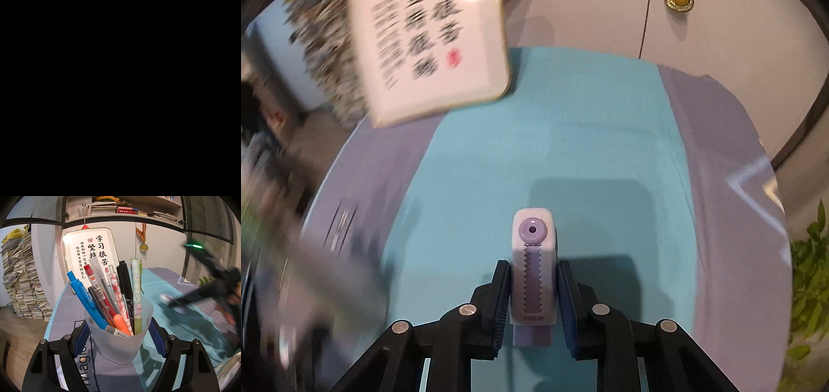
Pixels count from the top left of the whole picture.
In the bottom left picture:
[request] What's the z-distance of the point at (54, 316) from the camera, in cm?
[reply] Close to 19.9 centimetres.
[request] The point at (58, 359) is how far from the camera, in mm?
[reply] Depth: 107 millimetres.
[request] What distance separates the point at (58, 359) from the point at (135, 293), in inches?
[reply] 7.0 inches or so.
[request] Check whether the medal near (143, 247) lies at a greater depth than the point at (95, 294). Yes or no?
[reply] Yes
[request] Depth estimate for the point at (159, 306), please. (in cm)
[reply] Around 23.7 centimetres.
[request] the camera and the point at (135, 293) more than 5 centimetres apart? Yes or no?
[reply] Yes
